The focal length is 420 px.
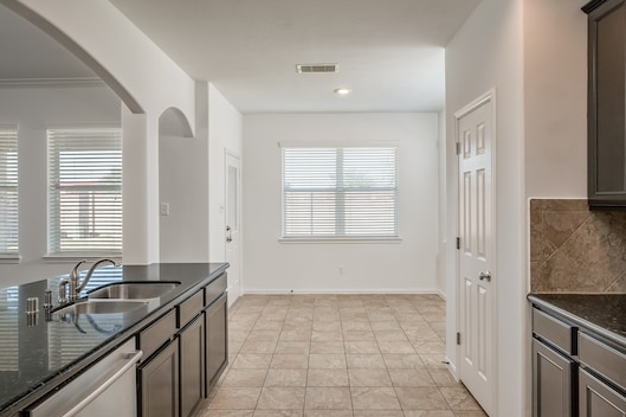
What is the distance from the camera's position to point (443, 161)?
20.6ft

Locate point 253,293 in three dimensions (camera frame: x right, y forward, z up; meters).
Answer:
(-0.92, 6.57, -1.31)

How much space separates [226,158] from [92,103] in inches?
66.1

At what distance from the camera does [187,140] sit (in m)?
4.71

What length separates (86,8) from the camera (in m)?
2.51

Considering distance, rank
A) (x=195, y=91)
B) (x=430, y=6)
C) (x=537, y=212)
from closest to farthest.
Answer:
(x=537, y=212) → (x=430, y=6) → (x=195, y=91)

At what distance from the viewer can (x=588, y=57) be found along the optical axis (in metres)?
2.19

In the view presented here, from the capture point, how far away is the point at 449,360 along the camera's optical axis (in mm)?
3672

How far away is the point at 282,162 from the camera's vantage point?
654 centimetres

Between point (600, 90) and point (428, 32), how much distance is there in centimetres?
156

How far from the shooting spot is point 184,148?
4.71 meters

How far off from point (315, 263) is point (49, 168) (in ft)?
12.4

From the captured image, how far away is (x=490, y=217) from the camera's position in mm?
2658

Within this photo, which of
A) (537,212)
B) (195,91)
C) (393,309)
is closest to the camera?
(537,212)

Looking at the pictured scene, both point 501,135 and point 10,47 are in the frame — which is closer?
point 501,135

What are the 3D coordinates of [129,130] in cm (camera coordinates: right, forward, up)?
(-151, 345, 64)

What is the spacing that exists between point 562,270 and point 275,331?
324 centimetres

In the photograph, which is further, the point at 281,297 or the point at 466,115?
the point at 281,297

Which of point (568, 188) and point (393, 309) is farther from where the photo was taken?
point (393, 309)

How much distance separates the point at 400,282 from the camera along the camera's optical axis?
6530 mm

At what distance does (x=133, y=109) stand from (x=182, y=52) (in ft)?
2.58

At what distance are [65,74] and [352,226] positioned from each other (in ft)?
14.0

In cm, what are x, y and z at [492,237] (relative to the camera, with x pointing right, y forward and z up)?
(112, 261, -18)
